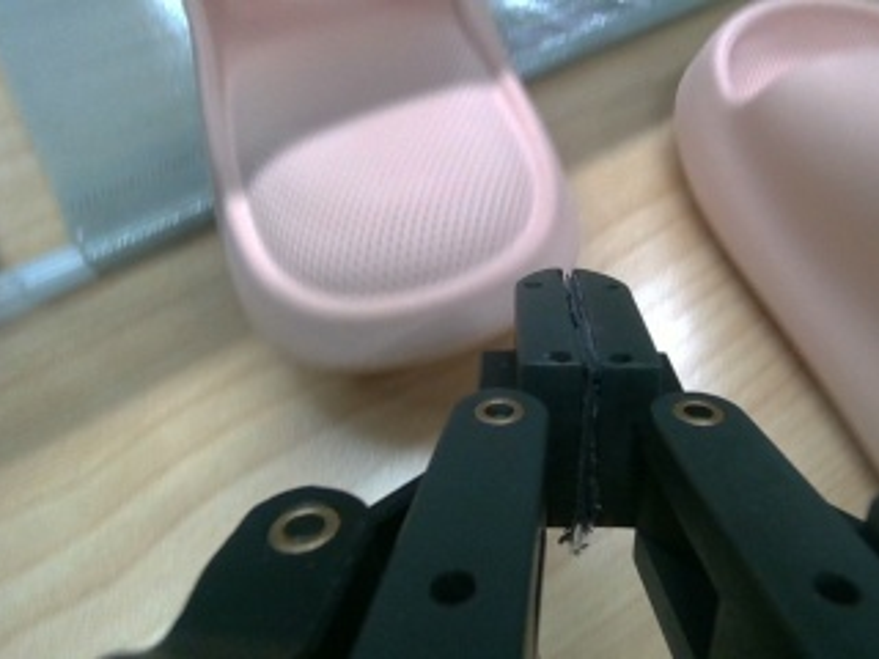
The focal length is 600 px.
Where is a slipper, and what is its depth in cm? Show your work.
Location: (391, 196)
Edge pixels: (217, 195), (552, 146)
Size in the image = sqrt((552 - 217)^2 + (195 - 146)^2) = 339 px
Actual size: about 8.2 cm
Distance = focal length * actual size / size in the image = 600 * 8.2 / 339 = 14.5 cm
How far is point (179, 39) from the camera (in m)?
0.227
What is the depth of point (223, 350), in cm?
16.5
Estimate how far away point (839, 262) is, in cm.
14.5
